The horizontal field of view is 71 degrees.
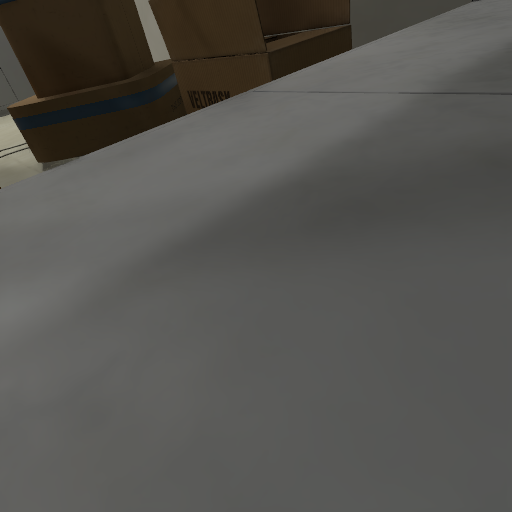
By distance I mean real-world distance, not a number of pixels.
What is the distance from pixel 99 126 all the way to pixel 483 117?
1.129 m

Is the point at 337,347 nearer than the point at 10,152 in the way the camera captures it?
Yes

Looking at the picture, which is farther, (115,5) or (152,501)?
(115,5)

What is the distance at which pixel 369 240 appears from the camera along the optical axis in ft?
0.506

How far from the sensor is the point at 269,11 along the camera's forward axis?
979 millimetres

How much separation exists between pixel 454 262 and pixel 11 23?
1376mm

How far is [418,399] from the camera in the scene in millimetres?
94

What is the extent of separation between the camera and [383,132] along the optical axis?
0.836ft

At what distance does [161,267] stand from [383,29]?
1201 millimetres

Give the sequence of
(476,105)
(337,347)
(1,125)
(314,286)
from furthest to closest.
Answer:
(1,125), (476,105), (314,286), (337,347)

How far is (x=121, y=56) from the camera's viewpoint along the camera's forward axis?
1091 millimetres

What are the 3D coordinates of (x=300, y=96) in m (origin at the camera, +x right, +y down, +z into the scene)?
(0.049, -0.175, 0.392)

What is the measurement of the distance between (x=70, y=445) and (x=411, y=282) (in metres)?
0.121

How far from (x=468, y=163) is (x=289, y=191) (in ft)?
0.319

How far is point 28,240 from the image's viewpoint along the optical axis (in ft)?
0.734

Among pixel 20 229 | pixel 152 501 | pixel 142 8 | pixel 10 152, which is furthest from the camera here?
pixel 142 8

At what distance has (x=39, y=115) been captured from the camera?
1102 mm

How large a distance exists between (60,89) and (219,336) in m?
1.307

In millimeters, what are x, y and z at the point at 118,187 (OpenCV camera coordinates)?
(-104, -52, 270)

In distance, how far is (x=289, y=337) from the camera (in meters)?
0.119

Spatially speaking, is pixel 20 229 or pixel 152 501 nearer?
pixel 152 501

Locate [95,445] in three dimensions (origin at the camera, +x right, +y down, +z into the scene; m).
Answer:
(-0.046, 0.054, 0.101)

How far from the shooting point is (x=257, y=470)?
0.286ft
